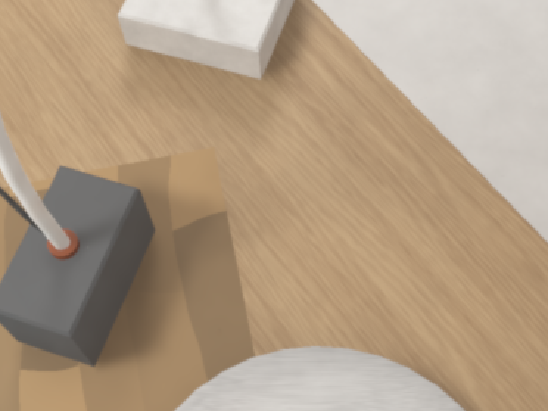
Operator: What's the camera depth reading for the spot at pixel (89, 314) in cm?
Robot: 50.4 cm.
Operator: Is it the spot at pixel (464, 41) or the spot at pixel (324, 401) that's farther from the camera?
Robot: The spot at pixel (464, 41).
Operator: How much distance separates the camera from the spot at pixel (34, 258) in cm?
Robot: 50.8 cm.
Operator: Which is nearer in depth, the spot at pixel (392, 321) or the spot at pixel (542, 115)?
Robot: The spot at pixel (392, 321).
Operator: is the spot at pixel (394, 366) further away than 100 cm from cam
Answer yes or no.
Robot: No.
Operator: Measure the straight-line distance from the spot at pixel (392, 321) to the spot at pixel (394, 366). Give it in cm.
Robot: 3.7 cm.
